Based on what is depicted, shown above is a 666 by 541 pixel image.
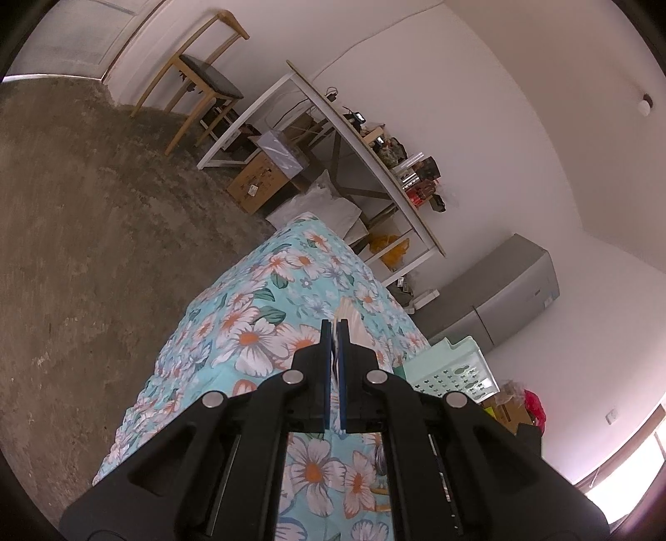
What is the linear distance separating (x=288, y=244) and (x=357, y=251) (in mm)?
1664

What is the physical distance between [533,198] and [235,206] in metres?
2.908

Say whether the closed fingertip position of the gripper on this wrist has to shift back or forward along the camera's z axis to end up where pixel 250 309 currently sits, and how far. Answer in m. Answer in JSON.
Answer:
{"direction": "forward", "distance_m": 0.108}

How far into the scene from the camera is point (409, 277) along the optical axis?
8.388 ft

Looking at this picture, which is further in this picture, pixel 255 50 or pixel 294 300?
pixel 255 50

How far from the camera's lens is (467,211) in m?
2.298

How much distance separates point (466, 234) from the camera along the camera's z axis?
2.374 m

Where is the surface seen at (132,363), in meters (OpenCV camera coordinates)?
(-0.492, 0.241, 0.442)

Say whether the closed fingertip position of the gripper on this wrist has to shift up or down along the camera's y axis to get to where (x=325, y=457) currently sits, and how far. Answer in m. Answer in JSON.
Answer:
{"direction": "down", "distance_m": 0.116}

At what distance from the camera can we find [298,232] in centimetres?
45.2

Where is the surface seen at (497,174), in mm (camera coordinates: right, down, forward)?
(1680, -925, 2136)

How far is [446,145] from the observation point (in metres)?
2.116

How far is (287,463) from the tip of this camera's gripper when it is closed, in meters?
0.104

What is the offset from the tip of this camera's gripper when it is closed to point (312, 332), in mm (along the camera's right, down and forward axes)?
(-22, 33, 117)

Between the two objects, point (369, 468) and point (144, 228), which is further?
point (144, 228)

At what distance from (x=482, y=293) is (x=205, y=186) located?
231.0 cm

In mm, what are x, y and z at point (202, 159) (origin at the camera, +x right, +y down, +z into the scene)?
(-717, -572, 1169)

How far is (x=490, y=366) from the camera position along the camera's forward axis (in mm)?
2050

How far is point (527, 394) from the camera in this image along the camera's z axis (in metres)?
1.301

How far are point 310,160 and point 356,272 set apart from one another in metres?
1.719

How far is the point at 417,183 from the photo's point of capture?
4.915 ft

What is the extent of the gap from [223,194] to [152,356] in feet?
3.259

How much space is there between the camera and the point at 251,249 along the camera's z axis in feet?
3.965

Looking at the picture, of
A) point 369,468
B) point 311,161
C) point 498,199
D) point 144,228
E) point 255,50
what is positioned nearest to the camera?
point 369,468

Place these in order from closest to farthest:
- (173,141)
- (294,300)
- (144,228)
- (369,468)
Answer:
1. (369,468)
2. (294,300)
3. (144,228)
4. (173,141)

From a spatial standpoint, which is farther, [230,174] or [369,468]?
[230,174]

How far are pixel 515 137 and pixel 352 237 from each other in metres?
2.152
